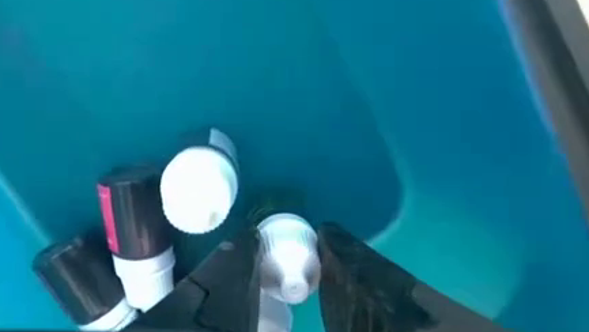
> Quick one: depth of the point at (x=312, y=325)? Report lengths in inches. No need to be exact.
about 6 inches
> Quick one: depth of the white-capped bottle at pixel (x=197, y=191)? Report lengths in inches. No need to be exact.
about 4 inches
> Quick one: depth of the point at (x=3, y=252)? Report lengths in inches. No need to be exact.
about 5 inches
